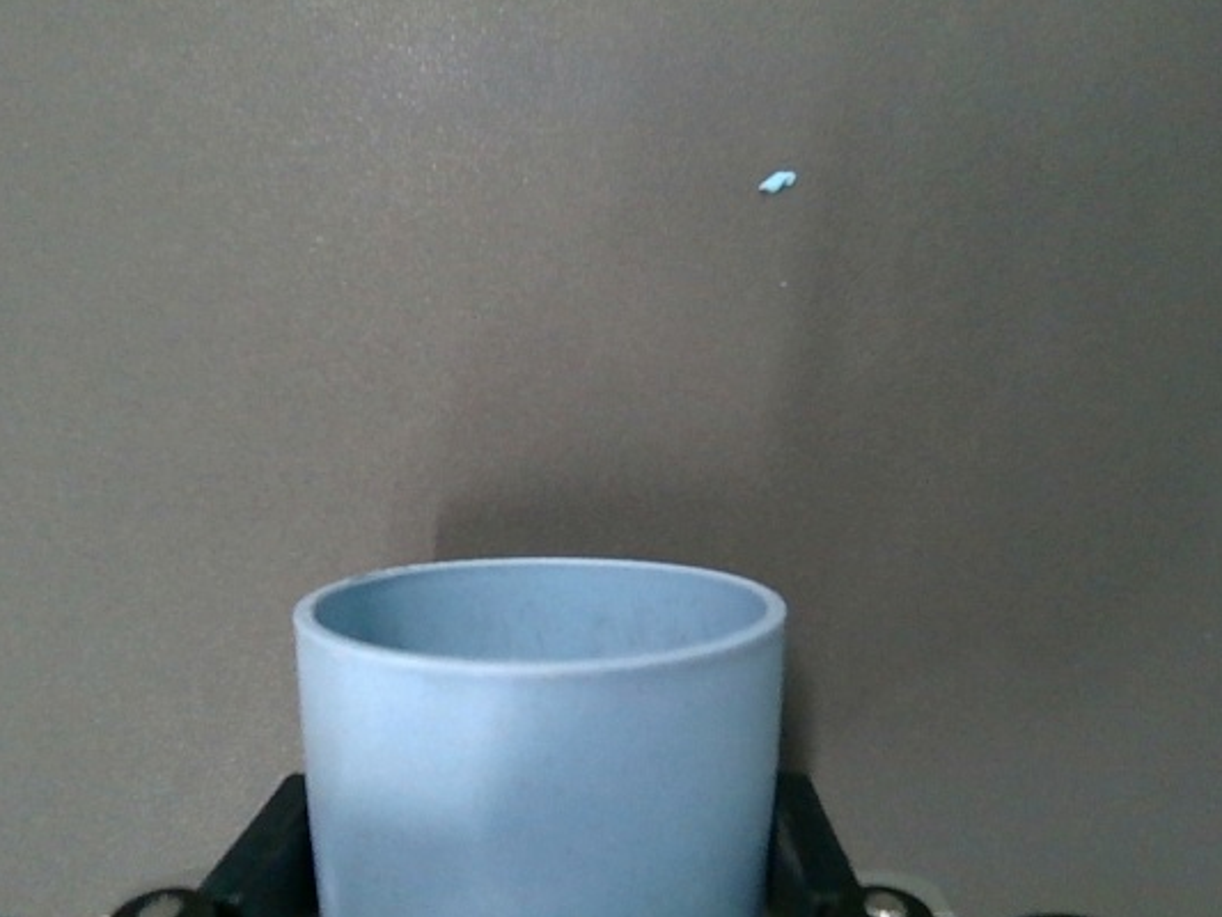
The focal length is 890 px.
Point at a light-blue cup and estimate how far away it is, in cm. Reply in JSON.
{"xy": [539, 737], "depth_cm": 11.0}
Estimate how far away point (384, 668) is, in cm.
11.4
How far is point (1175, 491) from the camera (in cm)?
18.0
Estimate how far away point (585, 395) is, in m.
0.182
